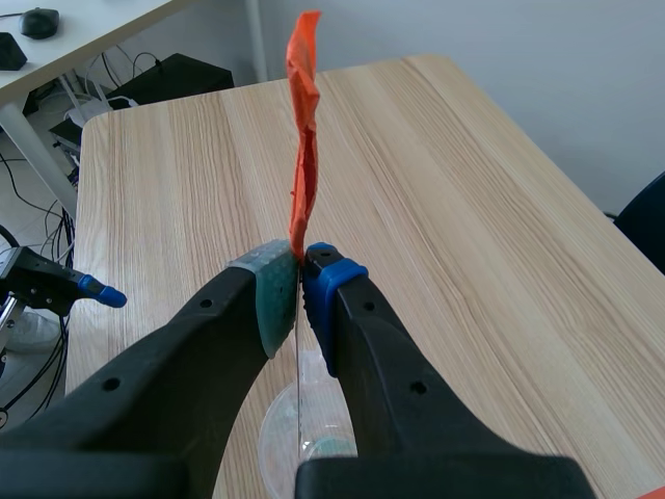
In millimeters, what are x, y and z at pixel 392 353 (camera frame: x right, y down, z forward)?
(10, 19, 74)

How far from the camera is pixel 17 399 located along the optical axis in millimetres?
982

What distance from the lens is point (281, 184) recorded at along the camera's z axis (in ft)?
1.71

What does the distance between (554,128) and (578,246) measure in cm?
52.9

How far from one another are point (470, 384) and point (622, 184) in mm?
737

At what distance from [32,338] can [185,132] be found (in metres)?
0.88

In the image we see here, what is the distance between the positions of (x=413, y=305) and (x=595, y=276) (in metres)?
0.20

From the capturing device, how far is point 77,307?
414 mm

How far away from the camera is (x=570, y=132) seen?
85.6 centimetres

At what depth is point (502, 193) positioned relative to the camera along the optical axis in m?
0.51

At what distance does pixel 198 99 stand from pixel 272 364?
462mm

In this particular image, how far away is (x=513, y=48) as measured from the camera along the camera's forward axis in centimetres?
81.7

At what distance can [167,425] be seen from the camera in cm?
6.9

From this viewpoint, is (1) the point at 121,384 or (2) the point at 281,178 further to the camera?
(2) the point at 281,178

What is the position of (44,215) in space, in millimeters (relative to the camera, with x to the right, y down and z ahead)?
(-1051, -113, 1429)

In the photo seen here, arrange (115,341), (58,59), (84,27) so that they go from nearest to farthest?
(115,341) → (58,59) → (84,27)

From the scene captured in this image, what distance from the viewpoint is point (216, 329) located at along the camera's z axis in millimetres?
83

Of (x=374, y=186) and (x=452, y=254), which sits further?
(x=374, y=186)

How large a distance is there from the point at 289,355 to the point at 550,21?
77.5cm

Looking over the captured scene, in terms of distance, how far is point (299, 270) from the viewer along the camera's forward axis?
0.12m

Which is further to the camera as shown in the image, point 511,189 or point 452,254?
point 511,189

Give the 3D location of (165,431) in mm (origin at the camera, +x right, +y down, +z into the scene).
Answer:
(-29, 31, 68)

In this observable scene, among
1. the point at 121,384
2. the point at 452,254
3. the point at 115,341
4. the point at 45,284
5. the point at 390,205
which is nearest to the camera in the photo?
the point at 121,384
